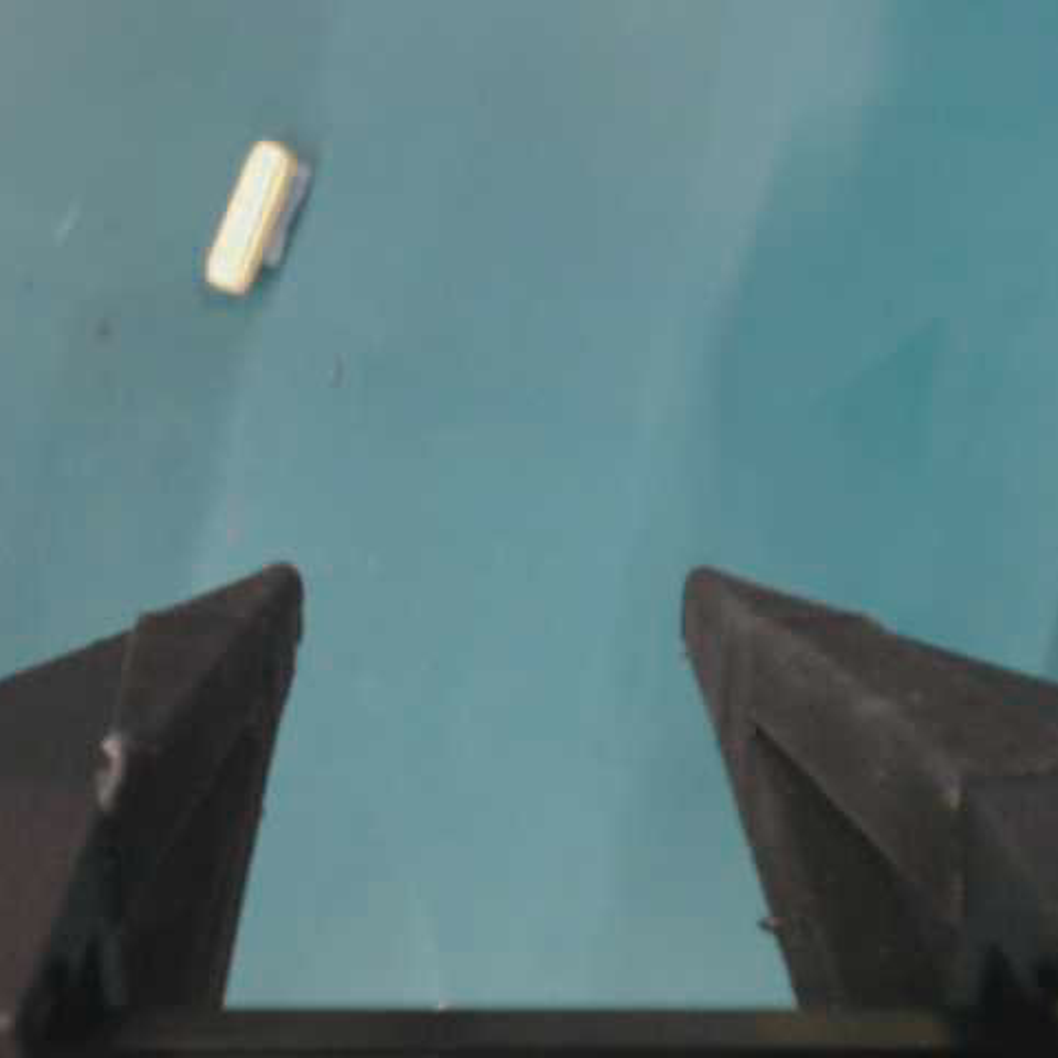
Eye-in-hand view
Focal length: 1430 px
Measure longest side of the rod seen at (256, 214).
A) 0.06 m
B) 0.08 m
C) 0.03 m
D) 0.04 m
C)
